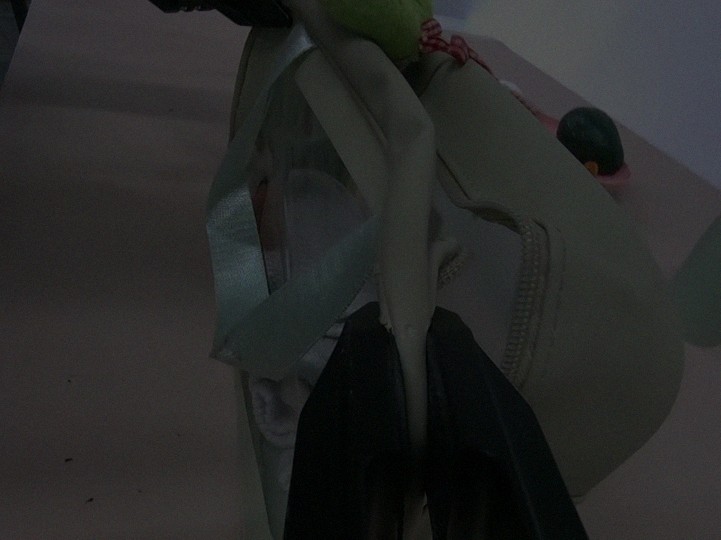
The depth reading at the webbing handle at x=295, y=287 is 12 centimeters.
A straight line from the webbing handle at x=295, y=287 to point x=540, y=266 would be 6 centimeters long.
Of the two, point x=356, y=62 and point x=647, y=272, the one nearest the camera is point x=647, y=272.
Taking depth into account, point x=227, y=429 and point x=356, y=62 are 16 centimeters apart.
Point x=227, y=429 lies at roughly 20 centimeters from the camera.
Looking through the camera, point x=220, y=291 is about 18 centimeters away.
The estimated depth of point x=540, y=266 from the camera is 9 centimeters.
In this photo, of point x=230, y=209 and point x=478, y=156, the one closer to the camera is point x=478, y=156.
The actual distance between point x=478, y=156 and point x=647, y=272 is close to 5 centimeters.
